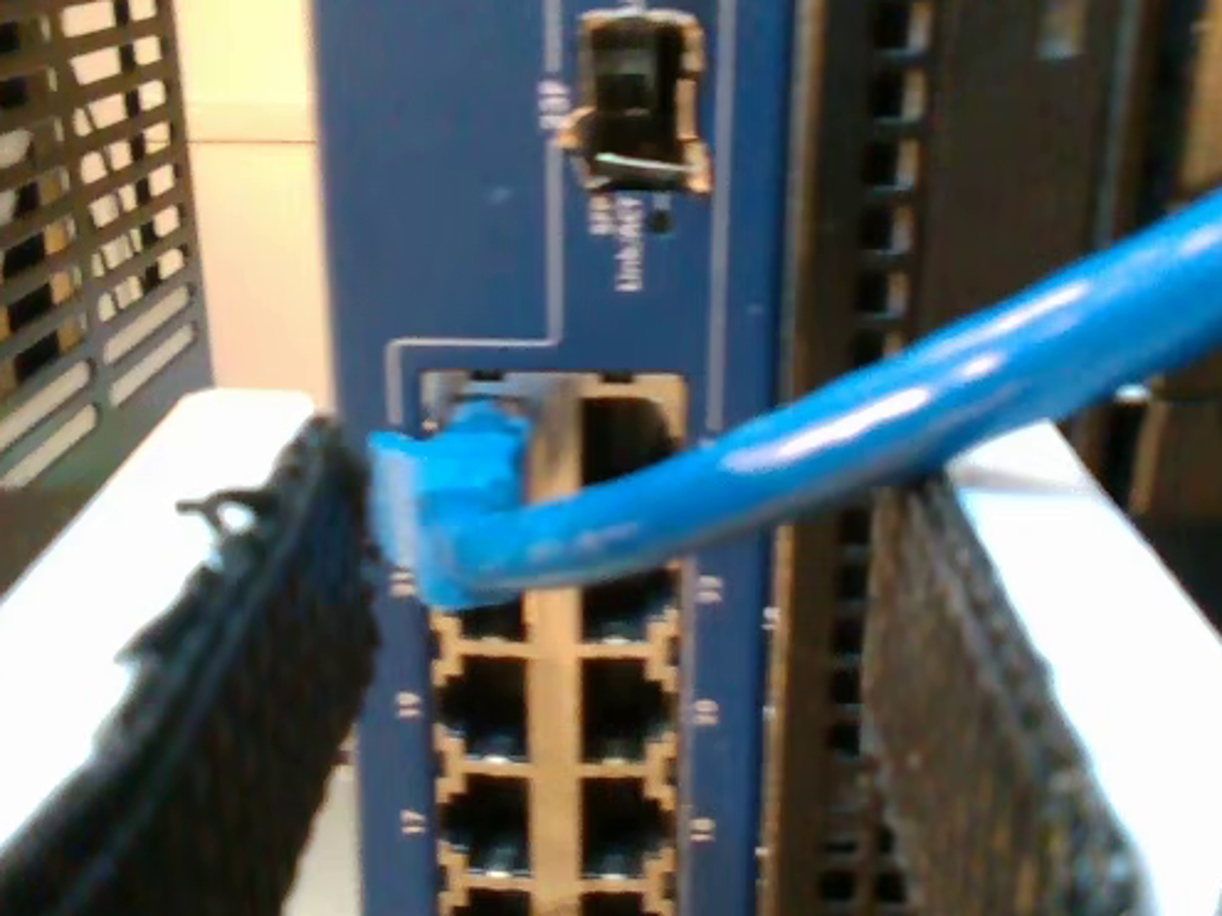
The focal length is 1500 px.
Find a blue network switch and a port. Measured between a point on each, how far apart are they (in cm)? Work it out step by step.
Blue network switch: pixel (556, 33), depth ~ 14.0 cm
Port: pixel (633, 139), depth ~ 14.3 cm
Difference in the image plane ~ 1.2 cm
Depth difference = 14.3 - 14.0 = 0.3 cm
Distance = sqrt(difference in the image plane**2 + depth difference**2) = sqrt(1.2**2 + 0.3**2) = 1.2 cm
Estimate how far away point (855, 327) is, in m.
0.138
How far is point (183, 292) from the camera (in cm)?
54.8
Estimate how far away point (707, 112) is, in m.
0.142
